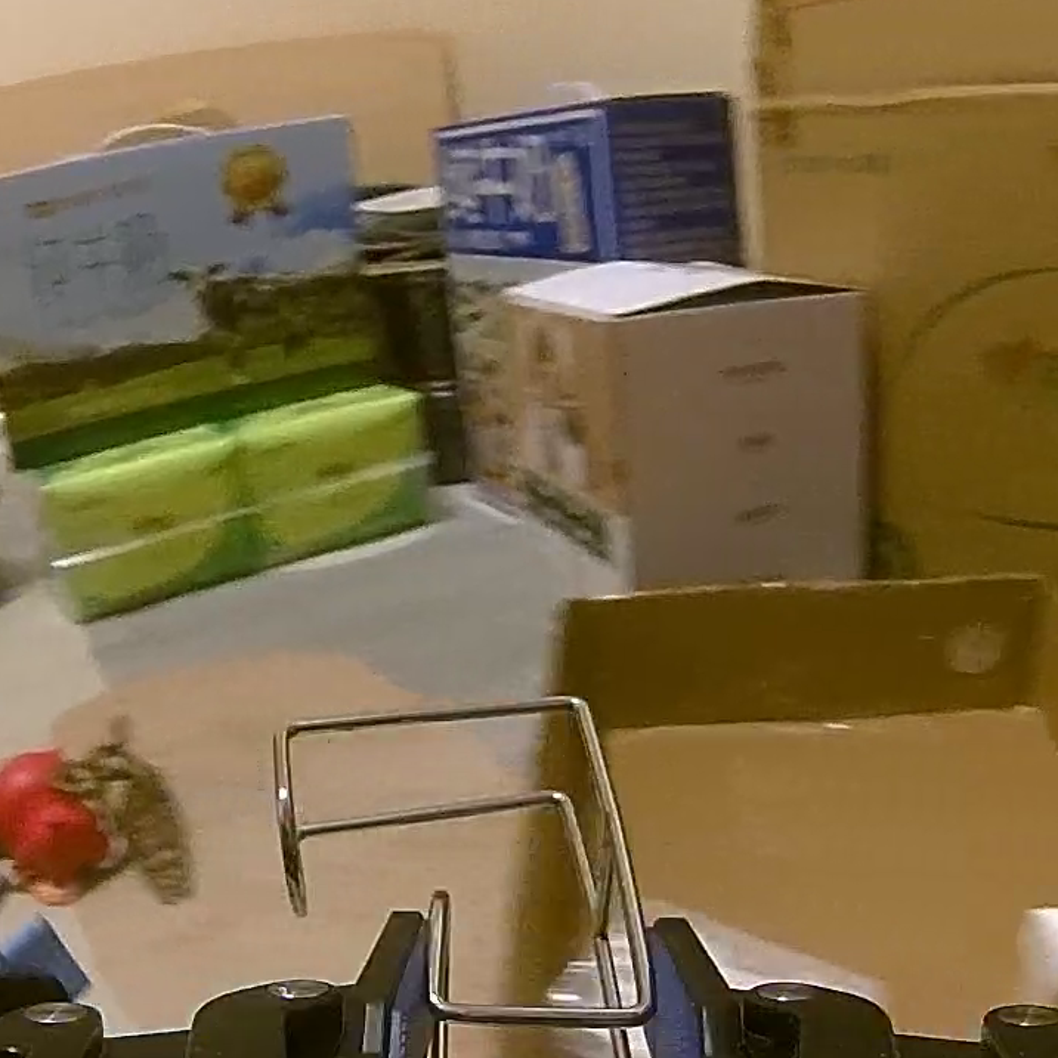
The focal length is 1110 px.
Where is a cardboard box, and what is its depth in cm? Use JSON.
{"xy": [684, 413], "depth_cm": 45.7}
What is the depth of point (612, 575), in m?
0.492
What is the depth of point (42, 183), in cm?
60.8
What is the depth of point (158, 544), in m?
0.672
